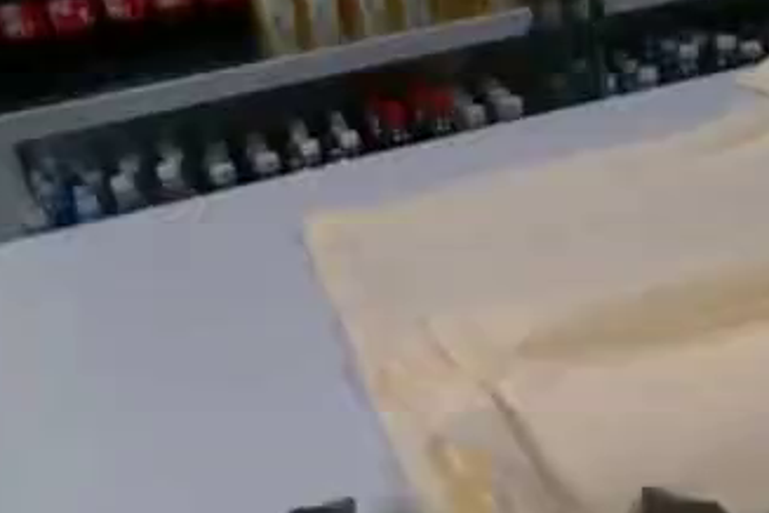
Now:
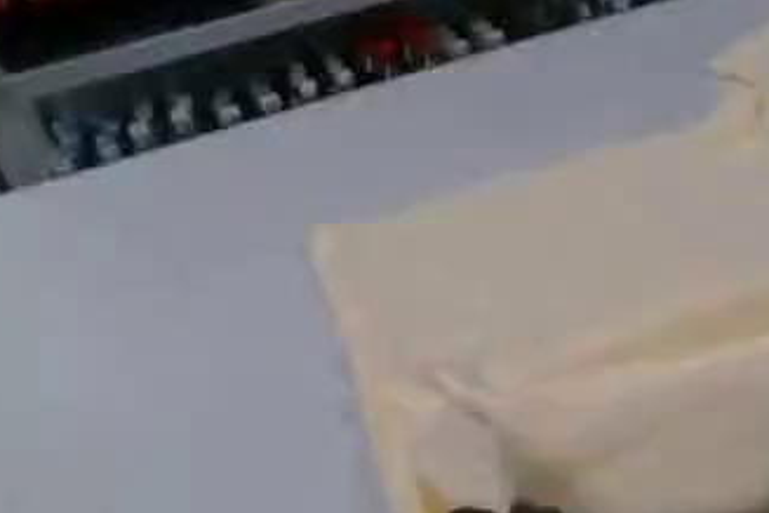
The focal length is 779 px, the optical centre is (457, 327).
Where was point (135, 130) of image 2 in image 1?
[117, 184]
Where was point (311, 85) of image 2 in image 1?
[313, 145]
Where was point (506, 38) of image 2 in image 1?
[523, 107]
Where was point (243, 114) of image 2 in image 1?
[237, 173]
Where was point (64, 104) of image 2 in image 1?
[44, 152]
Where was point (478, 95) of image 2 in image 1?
[514, 171]
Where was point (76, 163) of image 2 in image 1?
[51, 216]
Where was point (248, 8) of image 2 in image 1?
[250, 59]
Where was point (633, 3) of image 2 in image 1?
[659, 76]
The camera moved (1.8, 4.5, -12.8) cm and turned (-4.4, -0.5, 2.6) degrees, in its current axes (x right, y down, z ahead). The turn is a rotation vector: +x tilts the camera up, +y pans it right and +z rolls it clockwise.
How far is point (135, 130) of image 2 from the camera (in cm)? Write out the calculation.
Same point in image 1: (117, 184)
Lens distortion: small
With the camera's turn undone = (117, 184) rotated by (4.4, 0.5, -2.6) degrees = (112, 138)
Parallax in x = 112 - 135 = -23 px
Pixels from centre = 112 - 457 = -345 px
Depth = (focal length * move right - pixels from centre * move ahead) / parallax = (779 * 1.8 - (-345) * (-12.8)) / (-23) = (1402.2 - 4416) / (-23) = -3013.8 / (-23) = 131.0 cm
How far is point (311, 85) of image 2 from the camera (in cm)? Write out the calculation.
Same point in image 1: (313, 145)
Lens distortion: small
With the camera's turn undone = (313, 145) rotated by (4.4, 0.5, -2.6) degrees = (307, 88)
Parallax in x = 307 - 311 = -4 px, too small to triangulate
Depth ~ 140.3 cm
